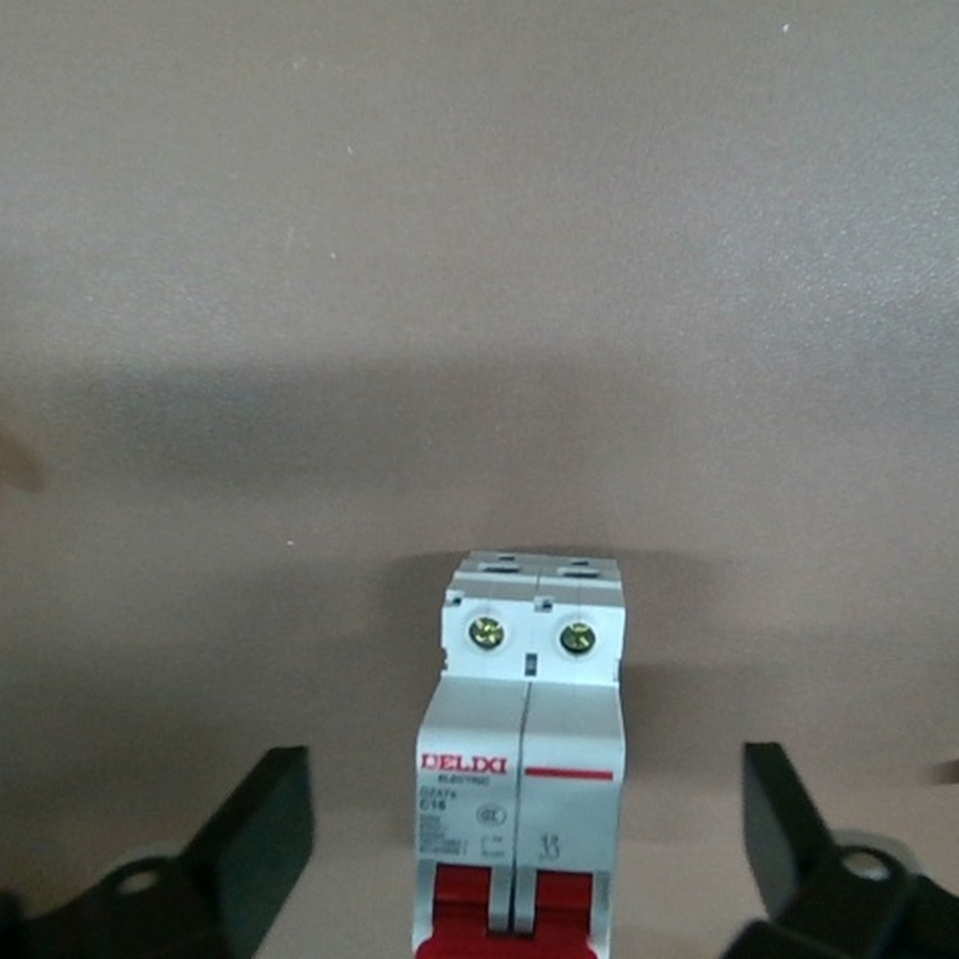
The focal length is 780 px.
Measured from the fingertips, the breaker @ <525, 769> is 0.03 m away.
